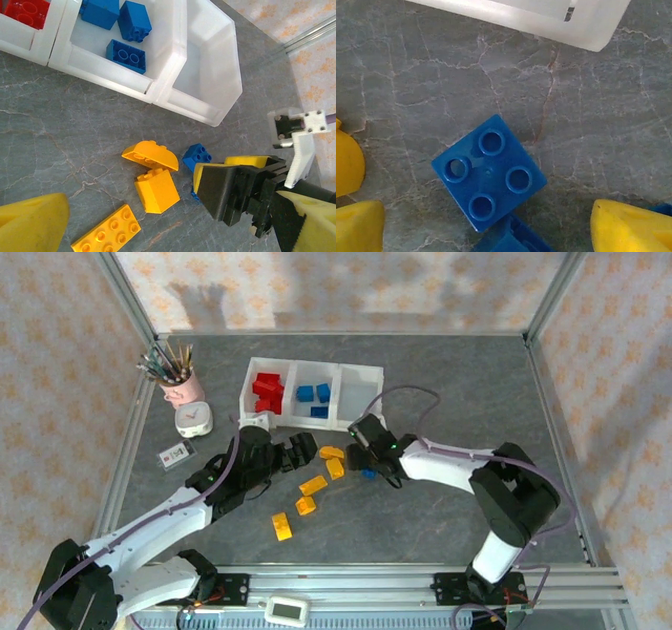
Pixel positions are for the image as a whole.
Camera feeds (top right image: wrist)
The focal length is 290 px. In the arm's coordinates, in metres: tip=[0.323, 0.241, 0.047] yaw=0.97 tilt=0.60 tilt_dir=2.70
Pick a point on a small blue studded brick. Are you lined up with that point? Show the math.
Small blue studded brick: at (488, 181)
Spot straight below the gripper: (491, 208)
Gap right in the picture ~ 0.000 m
Gap up in the picture ~ 0.009 m
Picture right, in the arm's axes = (cos(yaw), sin(yaw)) = (cos(0.97), sin(0.97)) = (0.565, 0.825)
Picture up, in the arm's axes = (-sin(yaw), cos(yaw)) = (-0.825, 0.565)
Move = gap right * picture right + gap up * picture up = 0.000 * (0.565, 0.825) + 0.009 * (-0.825, 0.565) = (-0.007, 0.005) m
New position = tip + move = (0.323, 0.241) + (-0.007, 0.005) = (0.316, 0.246) m
Distance to move = sqrt((-0.007)**2 + 0.005**2) = 0.009 m
Lined up (within 0.02 m)? 0.009 < 0.02, so yes
